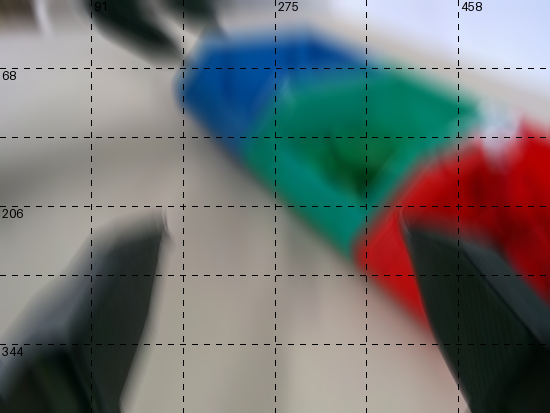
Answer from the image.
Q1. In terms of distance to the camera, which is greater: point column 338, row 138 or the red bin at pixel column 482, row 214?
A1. point column 338, row 138

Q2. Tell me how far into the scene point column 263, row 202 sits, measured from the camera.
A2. 26.9 cm

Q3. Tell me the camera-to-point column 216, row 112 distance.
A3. 28.9 cm

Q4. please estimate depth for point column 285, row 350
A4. 18.2 cm

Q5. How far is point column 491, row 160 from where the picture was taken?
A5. 24.2 cm

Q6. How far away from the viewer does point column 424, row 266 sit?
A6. 9.0 cm

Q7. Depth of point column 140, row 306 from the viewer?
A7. 7.9 cm

